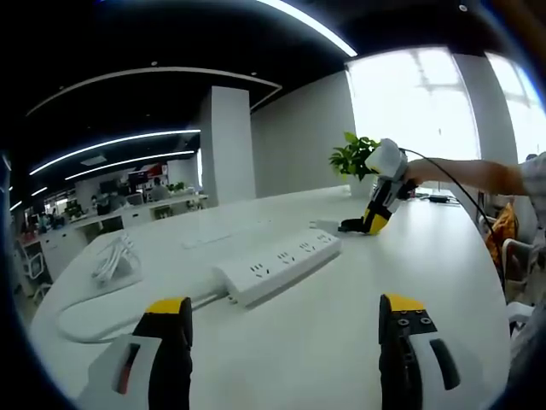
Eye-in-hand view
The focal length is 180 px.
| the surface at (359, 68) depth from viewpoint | 177.3 cm |
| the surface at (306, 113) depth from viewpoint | 268.4 cm |
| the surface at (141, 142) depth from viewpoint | 357.3 cm |
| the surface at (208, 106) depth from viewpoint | 246.5 cm |
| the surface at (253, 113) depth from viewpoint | 369.6 cm |
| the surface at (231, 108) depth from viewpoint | 261.5 cm |
